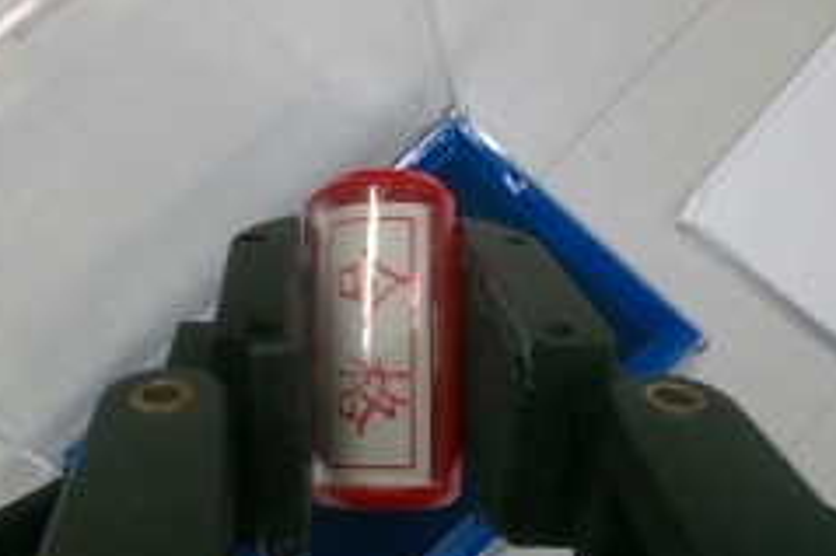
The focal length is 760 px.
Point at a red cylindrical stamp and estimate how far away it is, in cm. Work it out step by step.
Pixel: (379, 232)
Edges: (378, 169), (384, 508)
Span in pixels = sqrt((384 - 378)**2 + (508 - 169)**2) = 339 px
True span ~ 4.6 cm
Depth = focal length * true span / span in pixels = 760 * 4.6 / 339 = 10.3 cm
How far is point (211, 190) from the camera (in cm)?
21.1
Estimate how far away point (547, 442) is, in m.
0.085
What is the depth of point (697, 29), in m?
0.212
